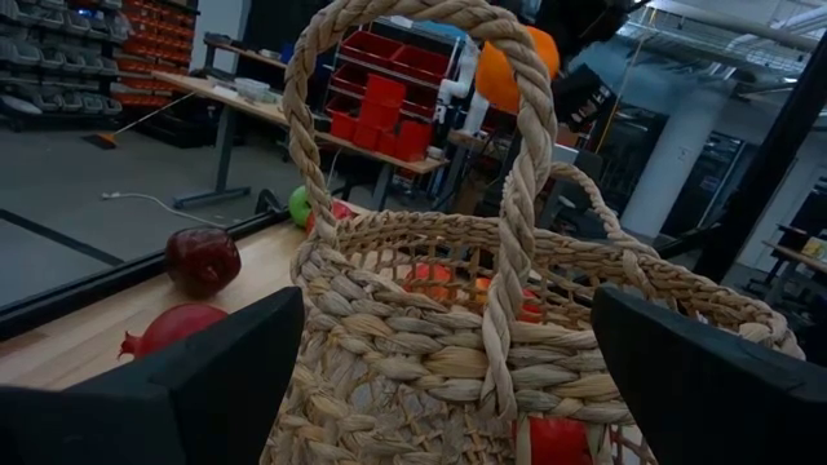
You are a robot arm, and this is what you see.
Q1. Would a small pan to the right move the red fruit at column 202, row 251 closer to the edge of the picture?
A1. yes

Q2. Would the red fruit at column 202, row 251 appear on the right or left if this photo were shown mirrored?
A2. right

